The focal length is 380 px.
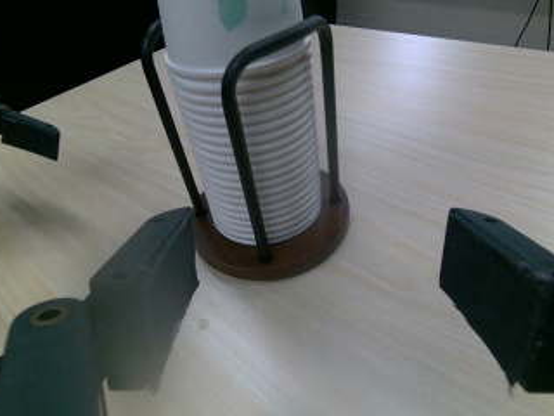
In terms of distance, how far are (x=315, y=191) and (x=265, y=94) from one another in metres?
0.076

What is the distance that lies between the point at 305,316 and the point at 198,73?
0.433 ft

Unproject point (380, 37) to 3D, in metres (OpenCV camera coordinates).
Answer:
(0.136, -0.225, 0.491)

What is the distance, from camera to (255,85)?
167 millimetres

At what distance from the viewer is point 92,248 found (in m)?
0.262

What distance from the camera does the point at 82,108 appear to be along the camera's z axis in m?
0.441

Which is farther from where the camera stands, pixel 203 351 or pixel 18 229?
pixel 18 229

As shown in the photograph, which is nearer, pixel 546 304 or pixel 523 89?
pixel 546 304

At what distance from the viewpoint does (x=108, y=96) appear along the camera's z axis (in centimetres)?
45.7

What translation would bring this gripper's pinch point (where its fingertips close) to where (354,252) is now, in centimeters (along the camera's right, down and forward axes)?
(3.6, 2.1, 11.8)

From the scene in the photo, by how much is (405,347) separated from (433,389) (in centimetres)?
2.2

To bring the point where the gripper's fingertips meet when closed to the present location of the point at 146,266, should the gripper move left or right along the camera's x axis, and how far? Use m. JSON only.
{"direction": "left", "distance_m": 0.036}

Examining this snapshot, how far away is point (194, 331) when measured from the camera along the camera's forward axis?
0.203m

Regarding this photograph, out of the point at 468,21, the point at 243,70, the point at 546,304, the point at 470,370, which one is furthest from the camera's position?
the point at 468,21

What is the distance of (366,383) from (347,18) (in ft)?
5.986

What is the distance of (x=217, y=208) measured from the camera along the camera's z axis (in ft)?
0.734

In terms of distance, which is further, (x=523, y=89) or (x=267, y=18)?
(x=523, y=89)

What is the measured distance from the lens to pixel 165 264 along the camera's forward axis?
0.077m

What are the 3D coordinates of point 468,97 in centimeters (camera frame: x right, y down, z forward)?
(18.0, -10.4, 34.9)

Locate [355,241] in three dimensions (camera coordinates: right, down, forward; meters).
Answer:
(0.050, 0.021, 0.235)

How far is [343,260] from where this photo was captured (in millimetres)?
226

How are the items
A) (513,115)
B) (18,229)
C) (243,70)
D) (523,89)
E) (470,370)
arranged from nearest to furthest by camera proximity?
1. (243,70)
2. (470,370)
3. (18,229)
4. (513,115)
5. (523,89)

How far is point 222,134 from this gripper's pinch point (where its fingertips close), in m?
0.089

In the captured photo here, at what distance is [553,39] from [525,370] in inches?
64.03

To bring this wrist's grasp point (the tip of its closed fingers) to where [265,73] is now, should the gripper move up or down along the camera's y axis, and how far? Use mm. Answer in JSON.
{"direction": "up", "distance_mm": 66}

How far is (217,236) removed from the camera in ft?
0.778

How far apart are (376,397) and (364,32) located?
48.2 cm
